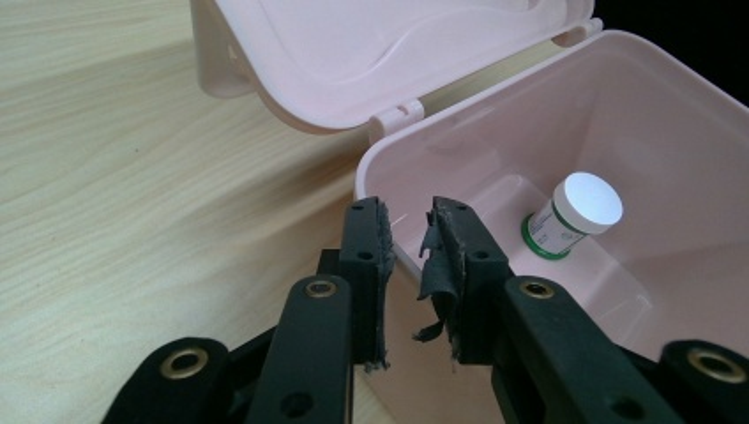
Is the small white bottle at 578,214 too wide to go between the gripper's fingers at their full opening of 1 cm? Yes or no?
Yes.
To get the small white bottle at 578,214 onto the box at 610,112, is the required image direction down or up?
Up.
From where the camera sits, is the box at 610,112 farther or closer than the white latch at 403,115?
Farther.
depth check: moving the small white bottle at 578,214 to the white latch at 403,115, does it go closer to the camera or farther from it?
Closer.
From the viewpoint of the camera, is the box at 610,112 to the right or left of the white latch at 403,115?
Right.
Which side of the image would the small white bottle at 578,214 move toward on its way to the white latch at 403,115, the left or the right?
Left.
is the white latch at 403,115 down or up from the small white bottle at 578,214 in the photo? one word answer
Up.
